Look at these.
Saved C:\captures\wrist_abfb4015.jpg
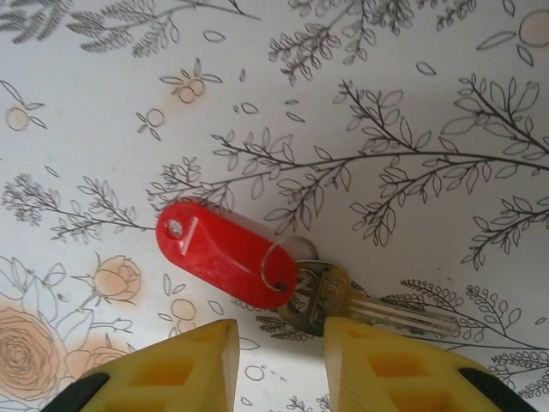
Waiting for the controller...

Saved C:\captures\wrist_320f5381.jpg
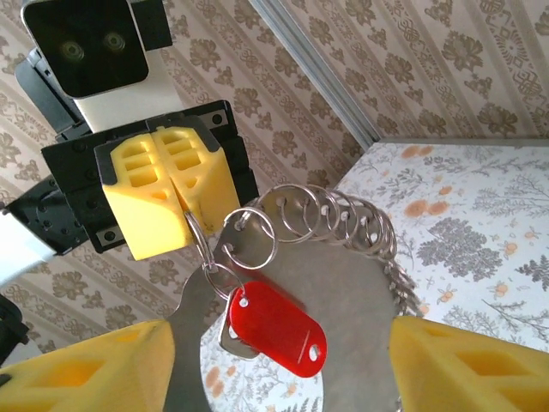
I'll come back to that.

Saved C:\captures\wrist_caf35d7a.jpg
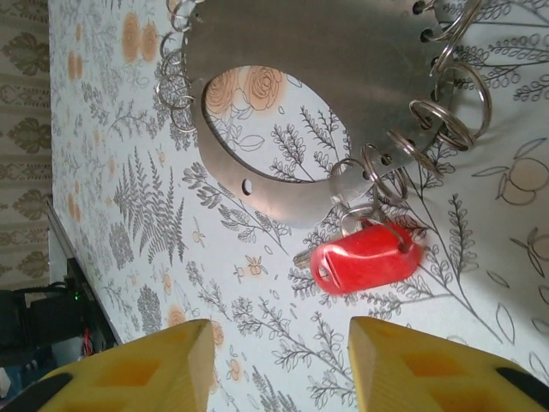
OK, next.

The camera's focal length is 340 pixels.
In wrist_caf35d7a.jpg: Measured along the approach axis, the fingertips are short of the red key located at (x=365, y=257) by 3 cm.
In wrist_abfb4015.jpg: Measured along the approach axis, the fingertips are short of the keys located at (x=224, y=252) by 2 cm.
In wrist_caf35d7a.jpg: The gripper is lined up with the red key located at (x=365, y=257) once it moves 3 cm right and 0 cm up.
